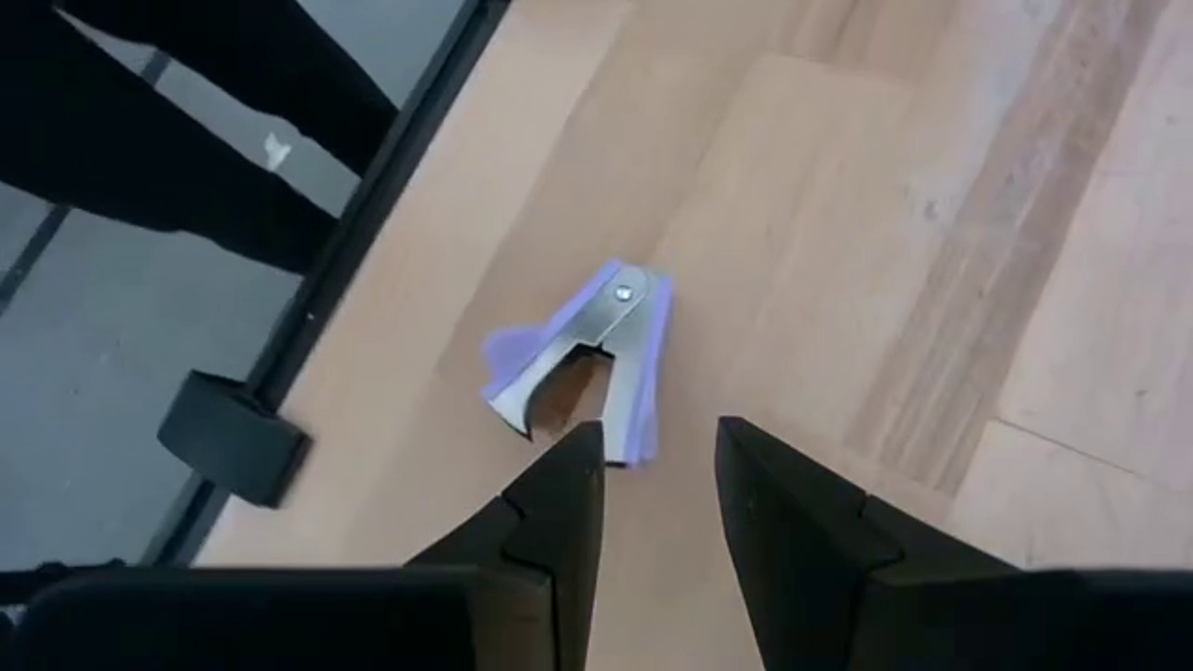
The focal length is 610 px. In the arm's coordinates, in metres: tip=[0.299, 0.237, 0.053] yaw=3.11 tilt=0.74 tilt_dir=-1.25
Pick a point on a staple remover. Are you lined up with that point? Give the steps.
Staple remover: pixel (630, 332)
Where the gripper would land if lowered vertically: (699, 472)
Gap right in the image ≈ -0.014 m
Gap up in the image ≈ 0.035 m
Image right, in the arm's axes = (cos(yaw), sin(yaw)) = (cos(3.11), sin(3.11)) = (-1.000, 0.032)
Image up, in the arm's axes = (-sin(yaw), cos(yaw)) = (-0.032, -1.000)
Move = gap right × image right + gap up × image up = -0.014 × (-1.000, 0.032) + 0.035 × (-0.032, -1.000) = (0.013, -0.035) m
New position = tip + move = (0.299, 0.237) + (0.013, -0.035) = (0.312, 0.202) m
Distance to move = √(0.013² + (-0.035)²) = 0.037 m
Lined up (within 0.02 m)? 0.037 ≥ 0.02, so no
